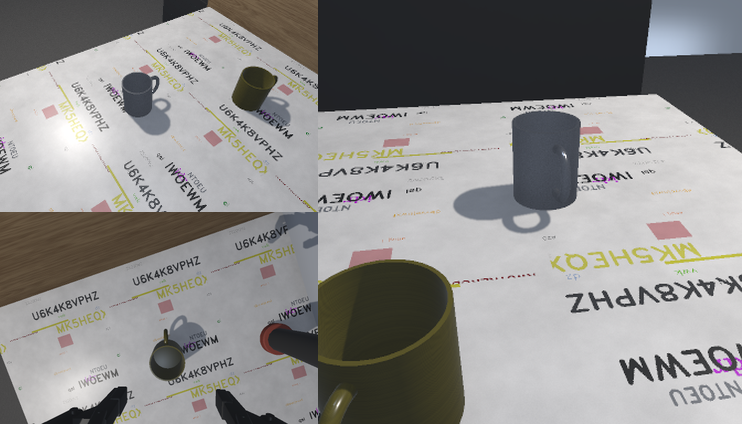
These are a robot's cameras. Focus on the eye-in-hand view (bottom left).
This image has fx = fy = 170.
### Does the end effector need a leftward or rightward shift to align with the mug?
Left, no doubt.

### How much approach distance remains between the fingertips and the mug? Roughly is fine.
Looks like 37 cm.

